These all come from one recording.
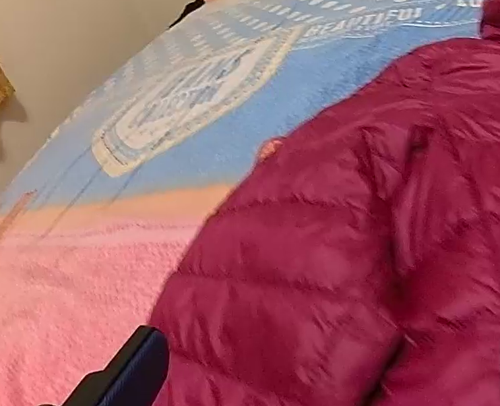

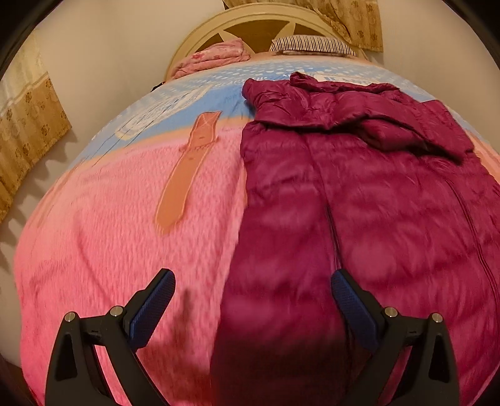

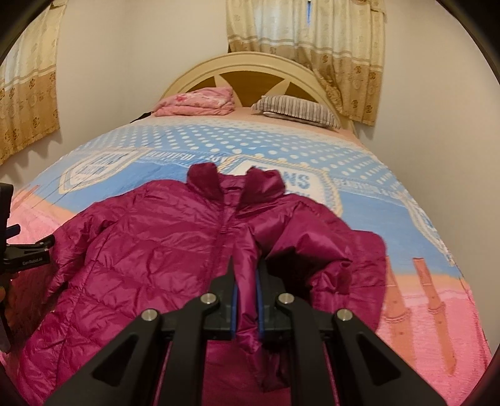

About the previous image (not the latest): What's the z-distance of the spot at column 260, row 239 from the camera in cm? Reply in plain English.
The image puts the spot at column 260, row 239 at a depth of 12.1 cm.

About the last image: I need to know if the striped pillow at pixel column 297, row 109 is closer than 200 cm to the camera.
Yes

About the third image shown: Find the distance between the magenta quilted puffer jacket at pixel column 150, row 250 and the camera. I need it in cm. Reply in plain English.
From where the picture was taken, the magenta quilted puffer jacket at pixel column 150, row 250 is about 23.0 cm away.

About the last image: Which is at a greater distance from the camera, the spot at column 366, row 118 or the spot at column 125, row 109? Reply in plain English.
Between the spot at column 366, row 118 and the spot at column 125, row 109, the more distant from the lens is the spot at column 125, row 109.

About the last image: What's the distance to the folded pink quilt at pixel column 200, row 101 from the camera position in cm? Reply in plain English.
From where the picture was taken, the folded pink quilt at pixel column 200, row 101 is about 115.7 cm away.

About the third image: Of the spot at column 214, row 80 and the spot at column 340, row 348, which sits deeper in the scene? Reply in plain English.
Comparing the spot at column 340, row 348 and the spot at column 214, row 80, the more distant object is the spot at column 214, row 80.

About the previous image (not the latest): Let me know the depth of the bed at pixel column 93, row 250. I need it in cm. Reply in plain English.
The camera depth at the bed at pixel column 93, row 250 is 16.6 cm.

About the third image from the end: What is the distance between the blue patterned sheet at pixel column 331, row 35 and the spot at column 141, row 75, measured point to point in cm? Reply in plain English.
Measured in 3D, the distance from the blue patterned sheet at pixel column 331, row 35 to the spot at column 141, row 75 is 46.5 cm.

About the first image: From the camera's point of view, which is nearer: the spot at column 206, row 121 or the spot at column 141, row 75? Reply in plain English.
Looking at the spot at column 206, row 121 and the spot at column 141, row 75, the camera sits closer to the spot at column 206, row 121.

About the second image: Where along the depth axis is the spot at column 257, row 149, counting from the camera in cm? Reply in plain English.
The spot at column 257, row 149 is at a depth of 18.3 cm.

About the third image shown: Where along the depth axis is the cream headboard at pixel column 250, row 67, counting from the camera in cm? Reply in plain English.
Measured from the camera, the cream headboard at pixel column 250, row 67 is 128.9 cm away.

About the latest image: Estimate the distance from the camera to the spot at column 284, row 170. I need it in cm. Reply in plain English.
The distance from the camera to the spot at column 284, row 170 is 52.8 cm.

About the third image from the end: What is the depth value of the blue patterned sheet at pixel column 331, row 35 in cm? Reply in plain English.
The distance from the camera to the blue patterned sheet at pixel column 331, row 35 is 50.4 cm.

